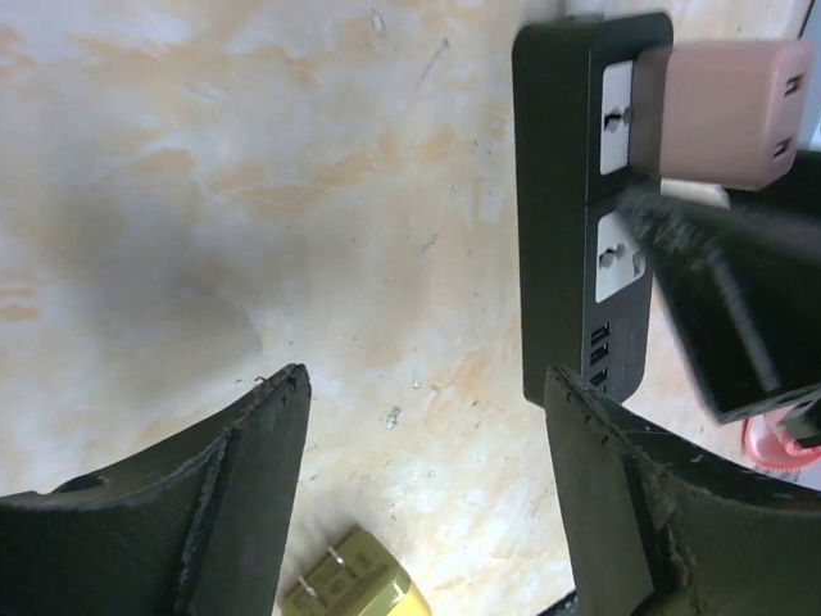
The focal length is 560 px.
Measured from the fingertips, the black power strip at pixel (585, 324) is 87 mm away.
